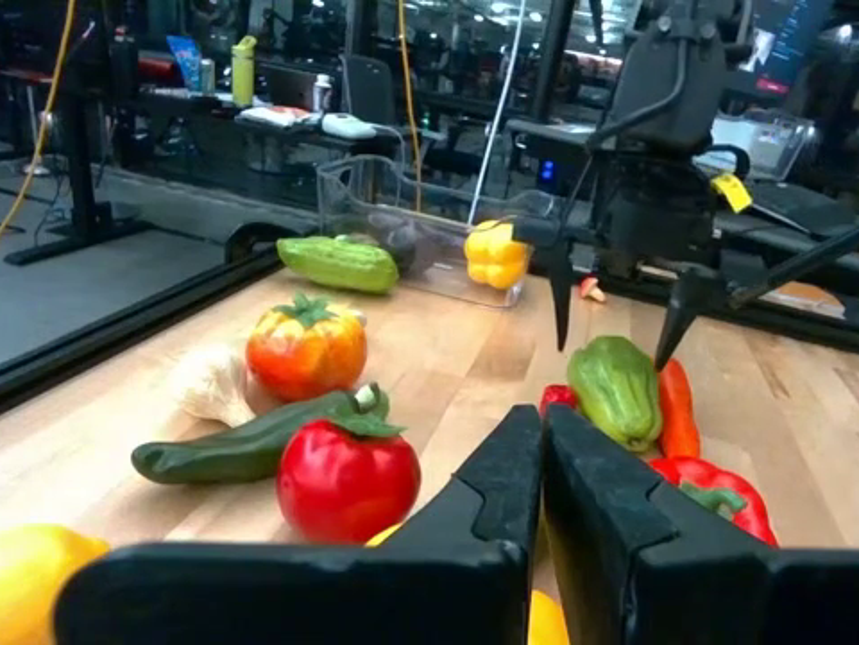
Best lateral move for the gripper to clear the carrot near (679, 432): left.
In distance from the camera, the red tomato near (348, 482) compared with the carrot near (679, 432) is closer.
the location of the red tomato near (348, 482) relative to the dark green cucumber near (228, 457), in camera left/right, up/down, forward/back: 8 cm right, 0 cm down and 4 cm back
